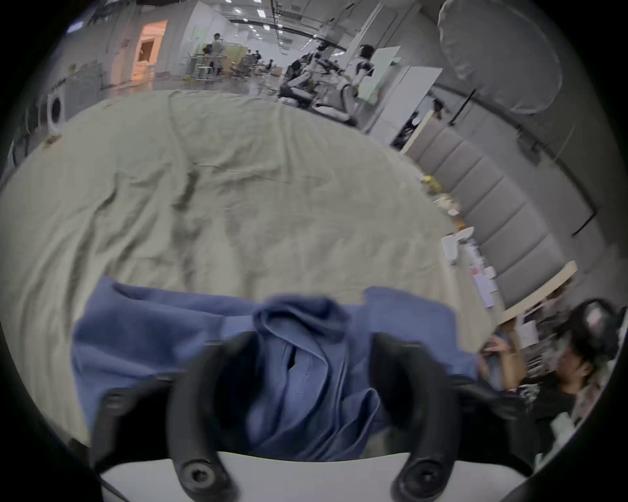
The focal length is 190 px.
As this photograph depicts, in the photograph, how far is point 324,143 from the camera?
1.562 ft

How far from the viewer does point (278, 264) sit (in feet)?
0.61

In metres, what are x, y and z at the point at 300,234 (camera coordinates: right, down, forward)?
(-0.017, -0.021, 0.222)

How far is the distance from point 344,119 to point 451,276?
9.045 ft

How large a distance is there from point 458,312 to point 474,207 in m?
0.66

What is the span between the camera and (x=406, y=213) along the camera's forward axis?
16.48 inches

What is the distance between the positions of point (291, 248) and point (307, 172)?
186 millimetres

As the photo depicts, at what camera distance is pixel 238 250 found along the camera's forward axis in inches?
6.82

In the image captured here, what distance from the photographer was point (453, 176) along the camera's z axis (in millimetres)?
735

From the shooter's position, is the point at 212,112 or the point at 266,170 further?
the point at 212,112

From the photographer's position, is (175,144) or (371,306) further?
(175,144)

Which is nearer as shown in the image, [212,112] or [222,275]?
[222,275]

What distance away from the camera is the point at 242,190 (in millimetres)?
225

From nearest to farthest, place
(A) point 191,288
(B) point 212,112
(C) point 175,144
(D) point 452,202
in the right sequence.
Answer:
(A) point 191,288 < (C) point 175,144 < (B) point 212,112 < (D) point 452,202

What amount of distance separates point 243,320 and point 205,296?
37 millimetres

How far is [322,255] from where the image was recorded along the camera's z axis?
0.22 m

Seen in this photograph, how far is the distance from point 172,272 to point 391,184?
0.56 m

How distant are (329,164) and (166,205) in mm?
335

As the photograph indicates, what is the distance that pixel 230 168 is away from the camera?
0.791 ft

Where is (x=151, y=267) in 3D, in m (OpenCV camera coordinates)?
(-0.142, 0.013, 0.121)

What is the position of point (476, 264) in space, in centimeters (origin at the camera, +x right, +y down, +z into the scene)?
(58.0, 4.7, 49.9)

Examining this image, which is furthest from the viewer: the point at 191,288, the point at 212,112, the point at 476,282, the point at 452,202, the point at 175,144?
the point at 452,202

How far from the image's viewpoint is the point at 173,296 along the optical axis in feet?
0.39
